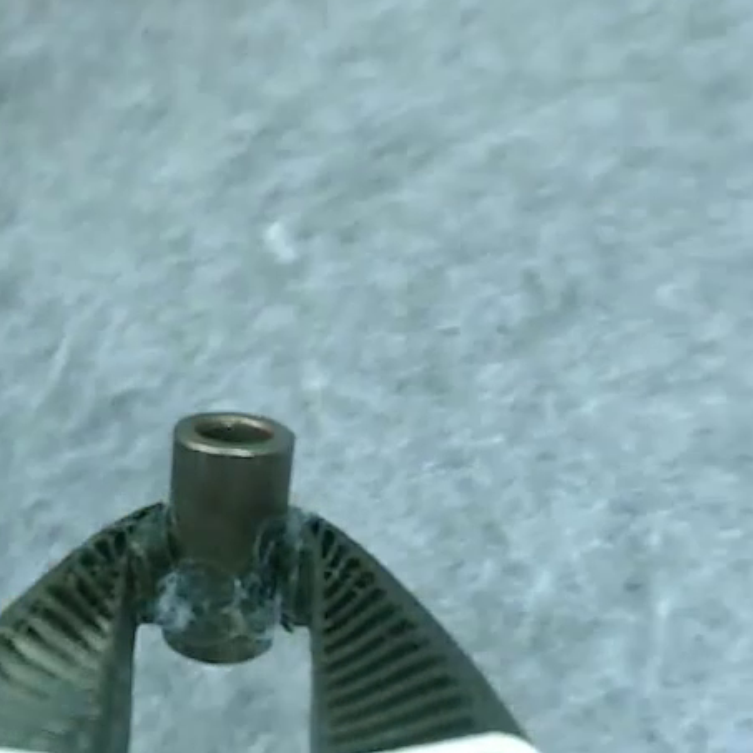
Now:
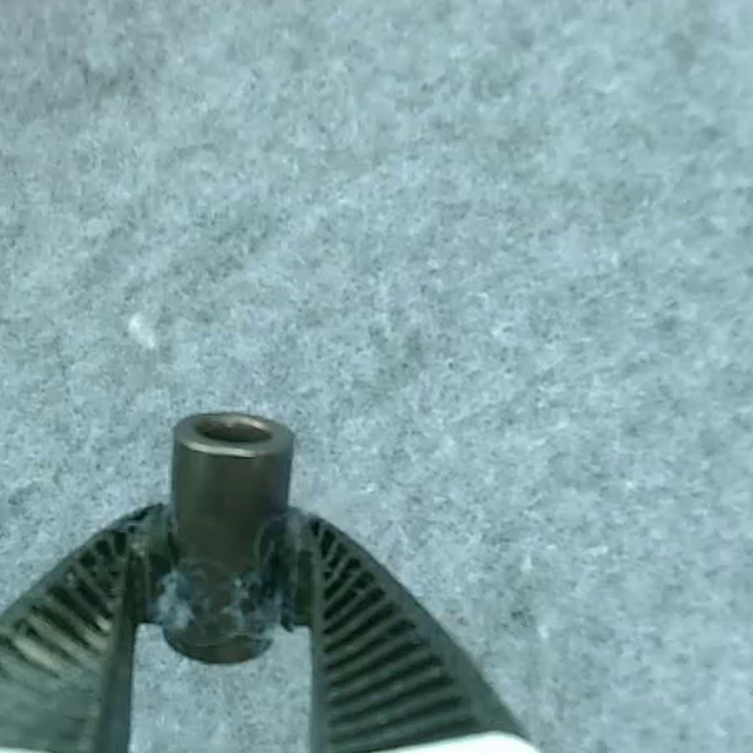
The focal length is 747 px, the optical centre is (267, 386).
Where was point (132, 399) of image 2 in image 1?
[256, 313]
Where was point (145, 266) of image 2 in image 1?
[289, 171]
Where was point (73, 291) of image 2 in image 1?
[207, 189]
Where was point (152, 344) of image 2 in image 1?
[286, 257]
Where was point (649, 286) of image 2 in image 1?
out of view
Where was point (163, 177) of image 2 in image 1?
[323, 75]
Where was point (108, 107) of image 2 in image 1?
out of view
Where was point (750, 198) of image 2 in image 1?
out of view
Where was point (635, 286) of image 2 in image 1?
out of view
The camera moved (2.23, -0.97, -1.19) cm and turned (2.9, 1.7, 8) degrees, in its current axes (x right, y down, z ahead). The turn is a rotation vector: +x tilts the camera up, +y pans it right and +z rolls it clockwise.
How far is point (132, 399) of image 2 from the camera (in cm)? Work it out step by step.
Match in image 1: (256, 313)
Lens distortion: small
With the camera's turn undone = (256, 313) rotated by (-2.9, -1.7, -8) degrees = (227, 355)
Parallax in x = 227 − 132 = 95 px
Pixels from centre = 227 − 267 = -40 px
Depth = (focal length × move right − pixels from centre × move ahead) / parallax = (747 × 2.23 − (-40) × (-1.19)) / 95 = (1665.81 − 47.6) / 95 = 1618.21 / 95 = 17.0 cm
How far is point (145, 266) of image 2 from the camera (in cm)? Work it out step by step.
Match in image 1: (289, 171)
Lens distortion: small
With the camera's turn undone = (289, 171) rotated by (-2.9, -1.7, -8) degrees = (240, 212)
Parallax in x = 240 − 145 = 95 px
Pixels from centre = 240 − 267 = -27 px
Depth = (focal length × move right − pixels from centre × move ahead) / parallax = (747 × 2.23 − (-27) × (-1.19)) / 95 = (1665.81 − 32.13) / 95 = 1633.68 / 95 = 17.2 cm
